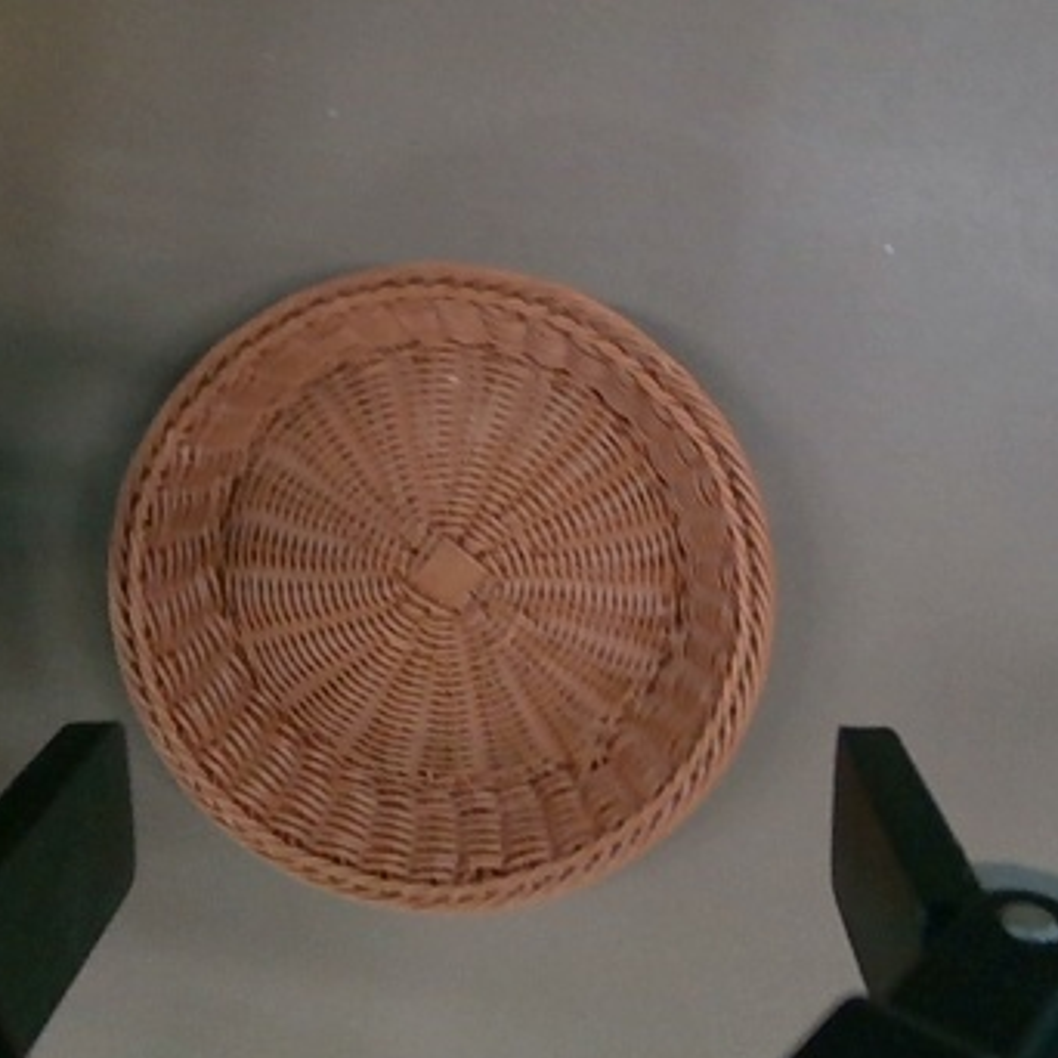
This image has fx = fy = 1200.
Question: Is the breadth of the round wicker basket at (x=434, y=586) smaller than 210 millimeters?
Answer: no

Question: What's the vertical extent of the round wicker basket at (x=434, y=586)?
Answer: around 55 millimeters

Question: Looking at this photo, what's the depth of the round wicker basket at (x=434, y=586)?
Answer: around 565 millimeters

